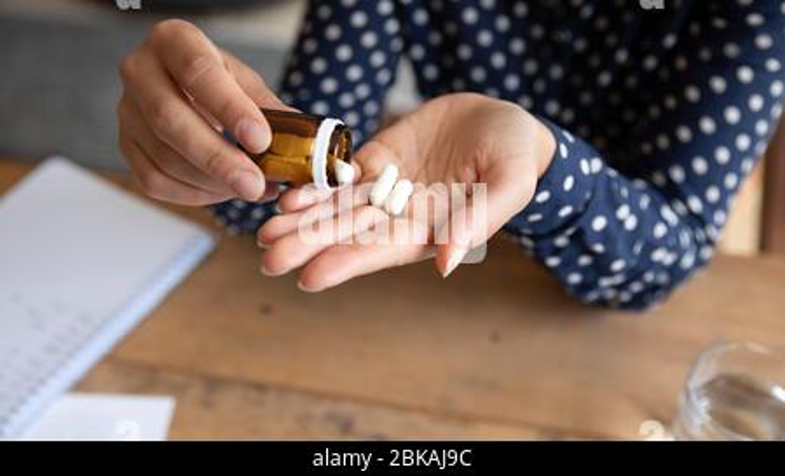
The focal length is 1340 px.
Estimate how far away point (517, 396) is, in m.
1.011
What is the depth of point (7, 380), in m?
1.013
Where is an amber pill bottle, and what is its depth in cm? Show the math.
Position in the image: (304, 149)
Opposite edges: (245, 150), (351, 147)
Span in the image = √((351 − 245)² + (150 − 147)²) = 106 px
Actual span ≈ 6.3 cm
Depth = focal length × actual span / span in the image = 1340 × 6.3 / 106 = 79.6 cm
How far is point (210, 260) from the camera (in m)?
1.117
